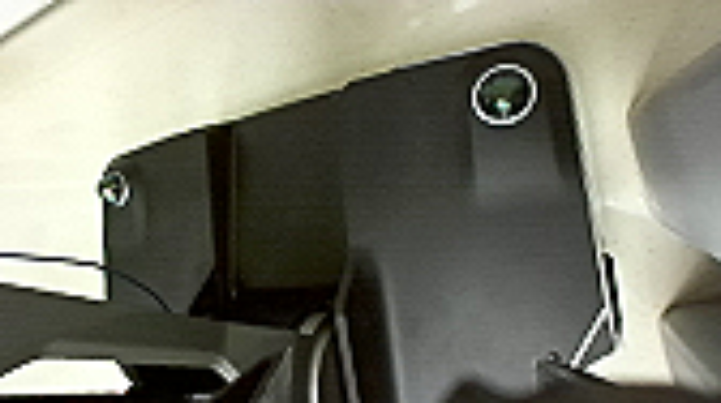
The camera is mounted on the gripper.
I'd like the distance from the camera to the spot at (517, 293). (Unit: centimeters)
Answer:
34.7
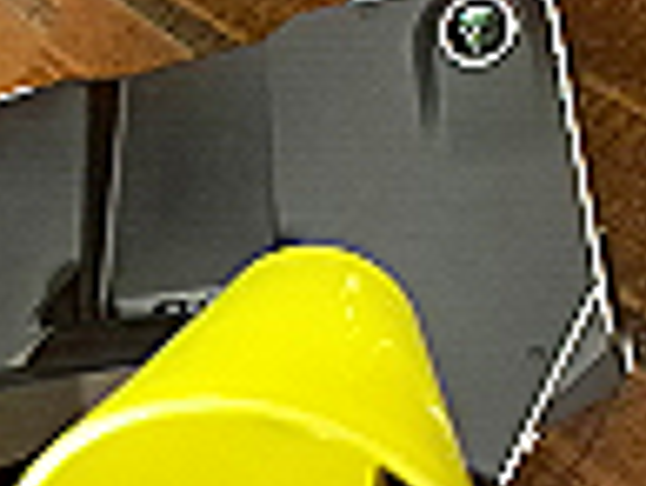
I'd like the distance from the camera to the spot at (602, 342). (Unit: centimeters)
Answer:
38.3
